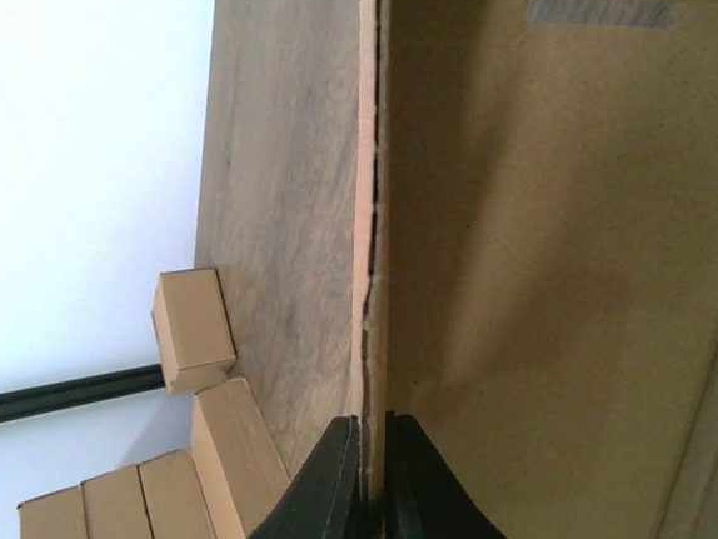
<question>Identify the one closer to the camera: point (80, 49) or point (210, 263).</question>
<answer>point (80, 49)</answer>
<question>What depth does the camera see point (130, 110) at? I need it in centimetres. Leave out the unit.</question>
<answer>53.4</answer>
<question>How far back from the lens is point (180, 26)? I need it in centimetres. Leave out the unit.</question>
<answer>50.7</answer>
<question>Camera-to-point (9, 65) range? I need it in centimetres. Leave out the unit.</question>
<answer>46.0</answer>
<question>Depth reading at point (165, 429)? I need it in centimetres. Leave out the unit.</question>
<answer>73.5</answer>
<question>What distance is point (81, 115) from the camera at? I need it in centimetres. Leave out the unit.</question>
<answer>51.4</answer>
